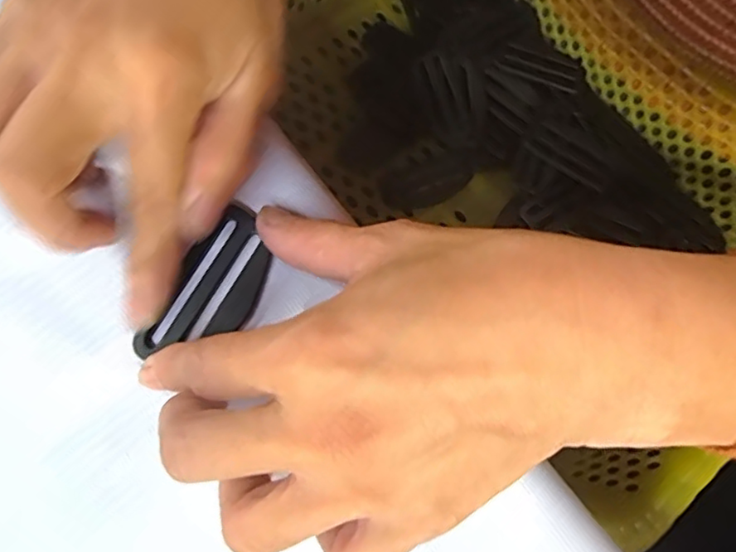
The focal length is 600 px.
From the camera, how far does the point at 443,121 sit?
0.383 meters

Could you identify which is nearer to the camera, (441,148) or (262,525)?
(262,525)

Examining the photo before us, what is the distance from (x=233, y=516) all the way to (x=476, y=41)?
332mm

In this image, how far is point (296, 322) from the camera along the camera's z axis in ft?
0.484

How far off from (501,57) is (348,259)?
269mm

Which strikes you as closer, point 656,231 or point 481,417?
point 481,417

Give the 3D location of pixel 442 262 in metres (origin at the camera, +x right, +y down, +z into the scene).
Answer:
(0.018, -0.003, 0.146)

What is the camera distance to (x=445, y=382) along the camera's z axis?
13.6 cm

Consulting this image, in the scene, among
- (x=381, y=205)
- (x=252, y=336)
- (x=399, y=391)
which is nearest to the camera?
(x=399, y=391)

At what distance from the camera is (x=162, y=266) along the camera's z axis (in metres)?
0.194

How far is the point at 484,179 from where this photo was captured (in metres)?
0.385

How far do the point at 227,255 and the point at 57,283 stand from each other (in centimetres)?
5.9

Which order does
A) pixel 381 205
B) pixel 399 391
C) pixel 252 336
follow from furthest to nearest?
1. pixel 381 205
2. pixel 252 336
3. pixel 399 391

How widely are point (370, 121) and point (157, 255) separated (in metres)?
0.224

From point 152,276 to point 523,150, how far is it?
10.23 inches

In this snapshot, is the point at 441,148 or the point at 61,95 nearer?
the point at 61,95

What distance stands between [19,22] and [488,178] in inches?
10.87

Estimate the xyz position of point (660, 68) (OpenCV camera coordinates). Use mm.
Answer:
(171, -121, 351)

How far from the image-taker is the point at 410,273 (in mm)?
146

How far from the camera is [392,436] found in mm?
138

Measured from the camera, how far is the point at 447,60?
1.267ft

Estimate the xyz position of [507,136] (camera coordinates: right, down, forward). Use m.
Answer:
(0.090, -0.090, 0.388)

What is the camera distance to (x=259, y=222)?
201 millimetres
